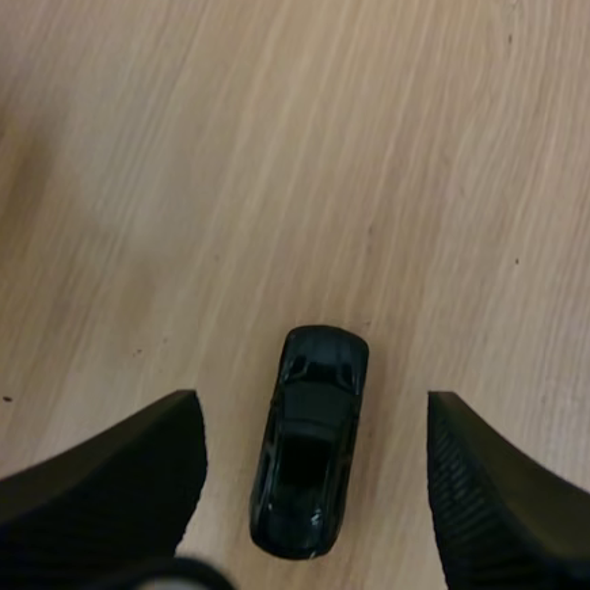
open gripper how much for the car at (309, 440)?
~2.7 centimetres
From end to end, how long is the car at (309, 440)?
~6.7 centimetres
